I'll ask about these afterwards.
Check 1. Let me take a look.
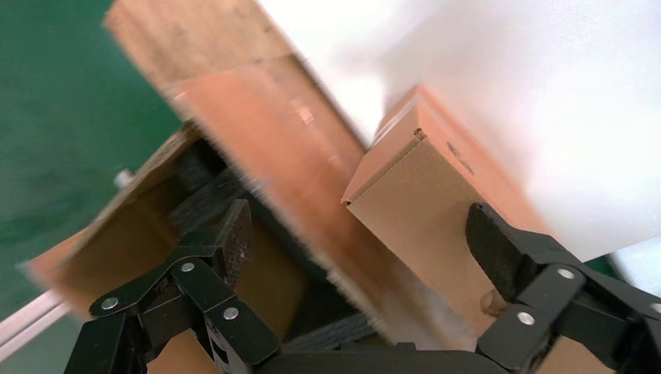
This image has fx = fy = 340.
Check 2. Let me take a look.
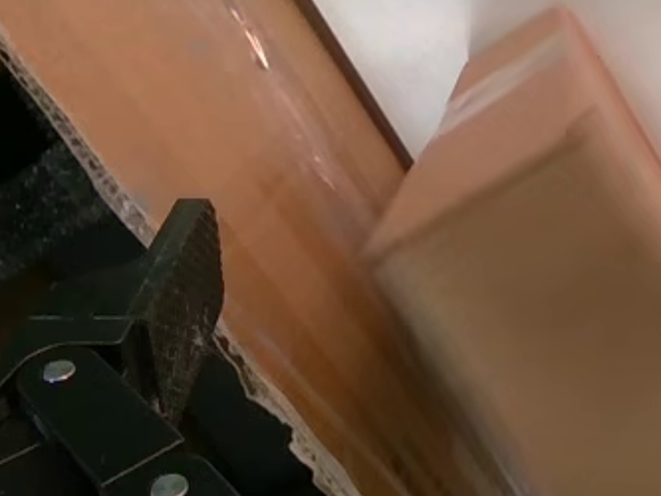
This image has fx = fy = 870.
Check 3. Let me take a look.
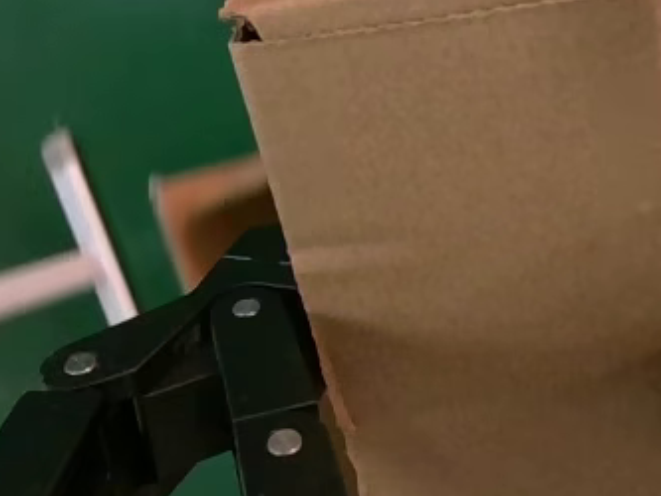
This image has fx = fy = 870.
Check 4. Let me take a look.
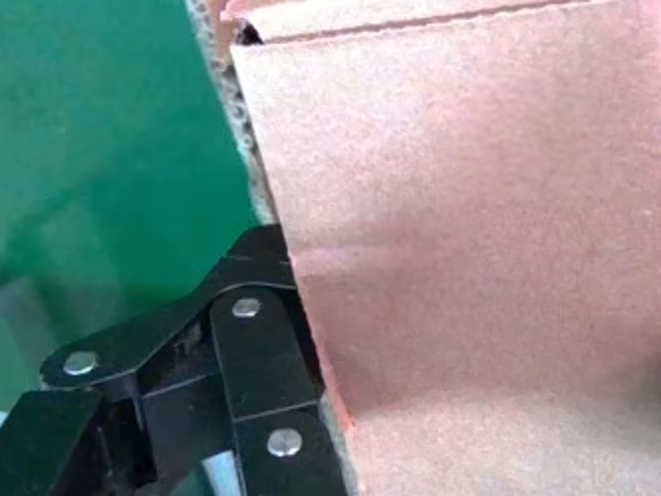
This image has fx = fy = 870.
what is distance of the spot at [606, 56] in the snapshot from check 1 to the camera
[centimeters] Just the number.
31.5
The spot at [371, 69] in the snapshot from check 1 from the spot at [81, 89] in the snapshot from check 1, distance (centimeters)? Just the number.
36.0
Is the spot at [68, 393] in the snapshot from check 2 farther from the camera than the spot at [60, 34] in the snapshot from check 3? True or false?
false
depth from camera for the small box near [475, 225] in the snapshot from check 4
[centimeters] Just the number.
11.5
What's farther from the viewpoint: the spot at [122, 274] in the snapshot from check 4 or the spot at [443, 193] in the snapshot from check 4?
spot at [122, 274] in the snapshot from check 4
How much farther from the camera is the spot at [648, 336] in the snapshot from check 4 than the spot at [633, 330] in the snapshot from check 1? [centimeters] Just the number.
3.1
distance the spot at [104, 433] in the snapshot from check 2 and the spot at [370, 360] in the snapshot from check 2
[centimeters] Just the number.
19.8
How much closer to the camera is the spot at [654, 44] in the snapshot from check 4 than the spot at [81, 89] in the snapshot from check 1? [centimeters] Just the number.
32.3
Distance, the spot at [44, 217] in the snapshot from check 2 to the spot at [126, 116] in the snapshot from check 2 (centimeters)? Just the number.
19.8
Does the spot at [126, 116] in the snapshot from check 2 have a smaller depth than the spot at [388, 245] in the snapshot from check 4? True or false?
false
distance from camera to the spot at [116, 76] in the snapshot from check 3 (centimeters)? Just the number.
134.3
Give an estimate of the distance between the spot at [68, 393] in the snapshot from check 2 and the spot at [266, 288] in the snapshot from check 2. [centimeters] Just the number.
15.5
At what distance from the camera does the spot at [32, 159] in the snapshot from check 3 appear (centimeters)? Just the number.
144.7
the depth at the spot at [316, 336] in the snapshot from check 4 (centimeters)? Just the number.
13.0
